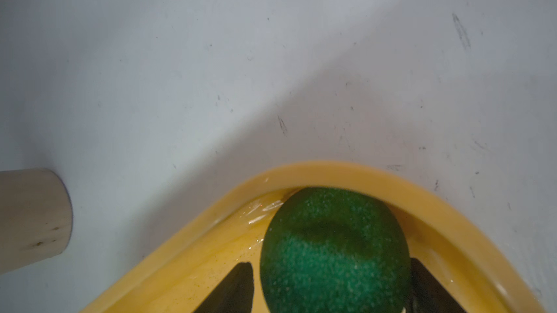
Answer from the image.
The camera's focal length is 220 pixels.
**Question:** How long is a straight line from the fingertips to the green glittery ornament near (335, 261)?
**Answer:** around 3 centimeters

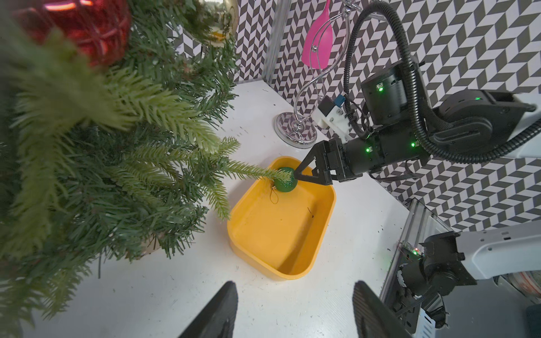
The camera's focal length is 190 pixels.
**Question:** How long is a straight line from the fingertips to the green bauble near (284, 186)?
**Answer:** around 35 centimeters

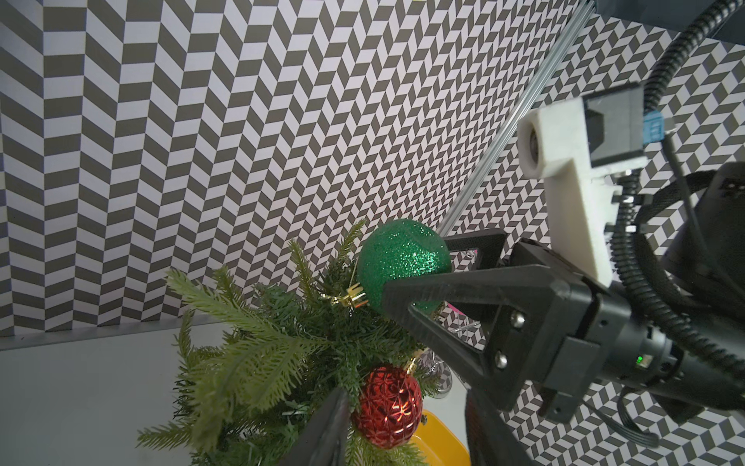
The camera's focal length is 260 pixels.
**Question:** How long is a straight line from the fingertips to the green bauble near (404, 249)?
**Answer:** around 7 centimeters

